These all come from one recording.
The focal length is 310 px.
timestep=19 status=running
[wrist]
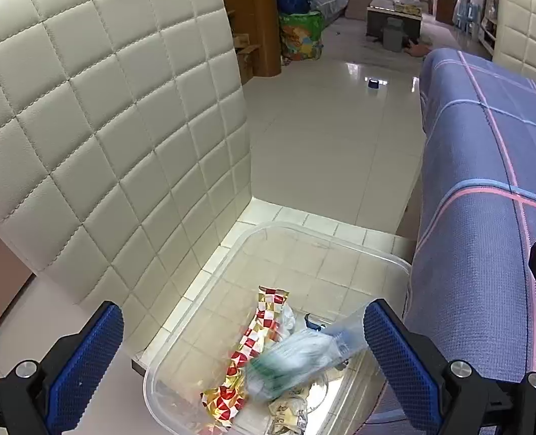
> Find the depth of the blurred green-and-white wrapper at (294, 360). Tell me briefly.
Estimated at 34.5 centimetres.
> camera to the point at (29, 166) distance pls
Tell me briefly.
Approximately 20.2 centimetres.
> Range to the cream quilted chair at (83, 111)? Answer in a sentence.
That's 24.6 centimetres.
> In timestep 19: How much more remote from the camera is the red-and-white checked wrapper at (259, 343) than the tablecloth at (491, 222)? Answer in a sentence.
The red-and-white checked wrapper at (259, 343) is 22.4 centimetres farther back.
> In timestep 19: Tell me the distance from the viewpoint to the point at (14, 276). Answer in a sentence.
The depth is 96.8 centimetres.
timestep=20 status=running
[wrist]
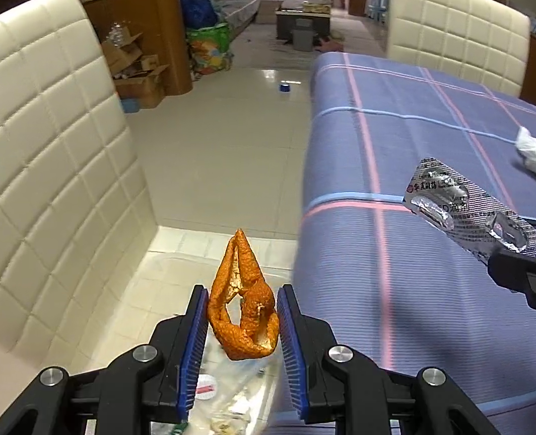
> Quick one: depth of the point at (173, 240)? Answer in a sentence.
The depth is 62.6 centimetres.
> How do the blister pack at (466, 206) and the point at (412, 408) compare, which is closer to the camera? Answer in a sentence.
The point at (412, 408) sits closer.
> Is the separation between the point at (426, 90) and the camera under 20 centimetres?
no
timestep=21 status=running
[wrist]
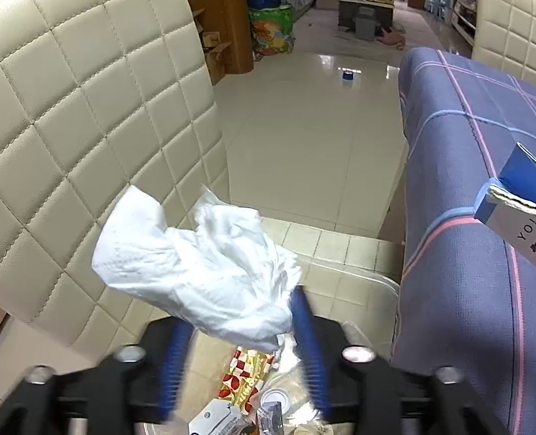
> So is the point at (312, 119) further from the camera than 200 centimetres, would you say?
no
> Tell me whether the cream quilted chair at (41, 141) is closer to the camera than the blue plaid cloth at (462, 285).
no
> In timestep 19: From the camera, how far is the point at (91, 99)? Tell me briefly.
24.9 centimetres.
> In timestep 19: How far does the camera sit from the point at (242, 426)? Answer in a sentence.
It's about 33.7 centimetres away.
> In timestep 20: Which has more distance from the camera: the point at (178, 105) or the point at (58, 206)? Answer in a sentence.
The point at (178, 105), it's more distant.
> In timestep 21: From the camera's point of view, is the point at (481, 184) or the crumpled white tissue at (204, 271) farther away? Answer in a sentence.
I think the point at (481, 184).
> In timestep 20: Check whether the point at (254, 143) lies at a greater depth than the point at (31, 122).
yes
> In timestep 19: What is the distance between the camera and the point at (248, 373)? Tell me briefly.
36.3 centimetres.
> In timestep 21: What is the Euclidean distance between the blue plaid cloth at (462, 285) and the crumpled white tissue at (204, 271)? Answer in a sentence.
I'd say 17.7 centimetres.
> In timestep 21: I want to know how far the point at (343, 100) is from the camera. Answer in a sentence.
It's about 181.7 centimetres away.
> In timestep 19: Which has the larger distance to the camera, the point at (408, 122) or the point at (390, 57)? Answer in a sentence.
It would be the point at (390, 57).
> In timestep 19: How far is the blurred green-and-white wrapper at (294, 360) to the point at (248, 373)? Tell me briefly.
Best guess: 6.6 centimetres.
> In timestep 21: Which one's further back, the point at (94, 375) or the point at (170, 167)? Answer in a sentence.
The point at (170, 167) is further.
